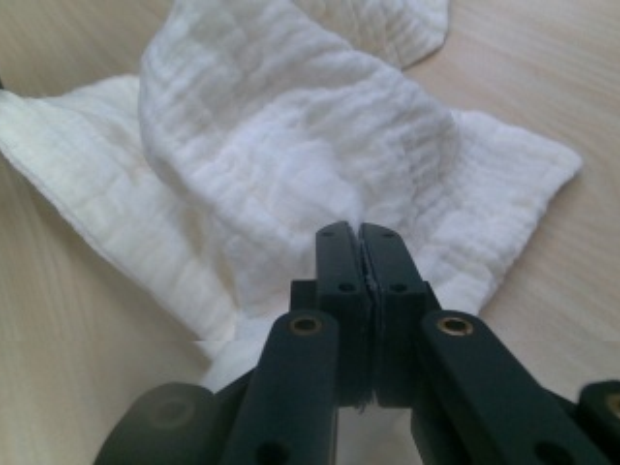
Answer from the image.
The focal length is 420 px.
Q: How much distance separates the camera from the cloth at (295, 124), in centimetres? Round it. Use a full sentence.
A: The cloth at (295, 124) lies at roughly 14 centimetres from the camera.
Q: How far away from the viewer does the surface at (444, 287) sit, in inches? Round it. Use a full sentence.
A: Along the camera's viewing axis, the surface at (444, 287) is 5 inches out.
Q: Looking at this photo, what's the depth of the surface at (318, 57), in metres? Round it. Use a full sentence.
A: Relative to the camera, the surface at (318, 57) sits at a depth of 0.14 metres.
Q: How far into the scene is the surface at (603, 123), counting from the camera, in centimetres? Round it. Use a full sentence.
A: The distance from the camera to the surface at (603, 123) is 17 centimetres.
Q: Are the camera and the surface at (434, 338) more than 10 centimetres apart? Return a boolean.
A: False
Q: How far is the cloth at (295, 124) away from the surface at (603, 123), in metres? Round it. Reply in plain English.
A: Straight-line distance, the cloth at (295, 124) to the surface at (603, 123): 0.13 metres.
